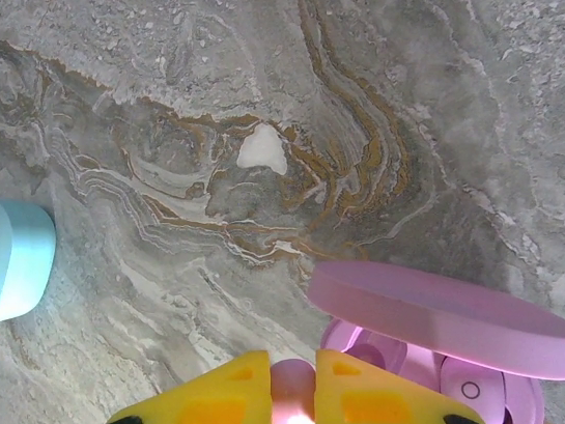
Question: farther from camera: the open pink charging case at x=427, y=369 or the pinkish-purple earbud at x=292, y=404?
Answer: open pink charging case

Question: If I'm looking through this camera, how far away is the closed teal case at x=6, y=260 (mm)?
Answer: 178

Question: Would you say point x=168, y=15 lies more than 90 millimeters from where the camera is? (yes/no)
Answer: yes

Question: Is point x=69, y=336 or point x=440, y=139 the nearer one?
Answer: point x=440, y=139

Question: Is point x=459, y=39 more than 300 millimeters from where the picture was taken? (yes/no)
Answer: no

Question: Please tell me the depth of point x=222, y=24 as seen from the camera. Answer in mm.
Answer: 163

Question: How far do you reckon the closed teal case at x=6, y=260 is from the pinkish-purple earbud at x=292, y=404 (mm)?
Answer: 156

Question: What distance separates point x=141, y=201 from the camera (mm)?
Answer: 178

